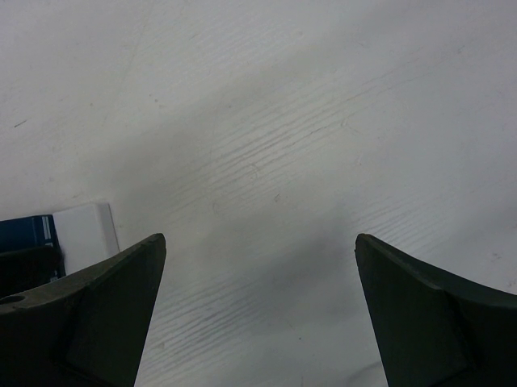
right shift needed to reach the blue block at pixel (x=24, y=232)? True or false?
False.
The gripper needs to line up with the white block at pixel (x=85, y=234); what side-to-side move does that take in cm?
10.5cm left.
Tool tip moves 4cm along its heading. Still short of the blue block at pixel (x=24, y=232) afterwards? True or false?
False.
